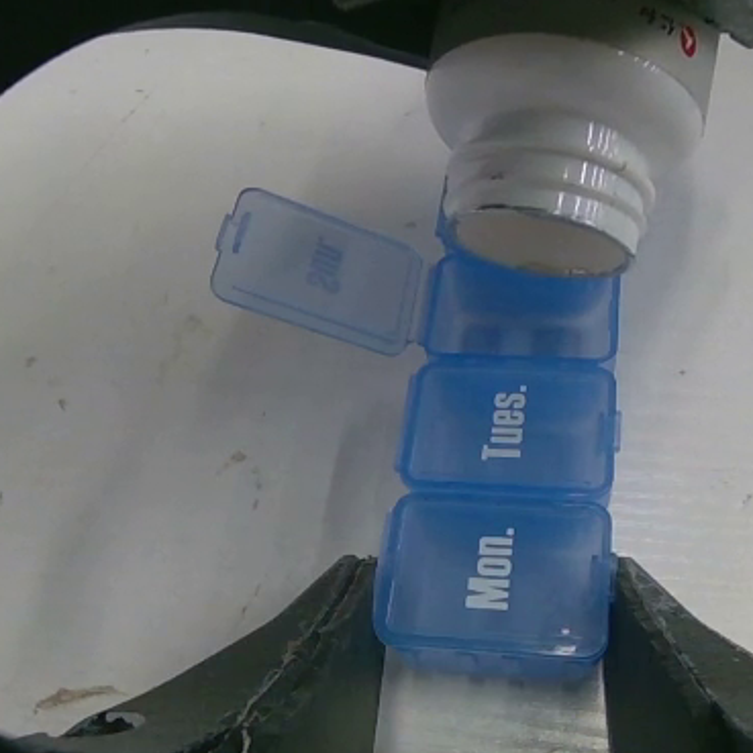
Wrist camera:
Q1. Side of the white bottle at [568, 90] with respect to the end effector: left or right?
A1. Right

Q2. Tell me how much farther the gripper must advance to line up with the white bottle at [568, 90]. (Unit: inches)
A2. 1.9 inches

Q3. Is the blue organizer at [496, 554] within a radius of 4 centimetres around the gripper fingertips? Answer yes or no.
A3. Yes

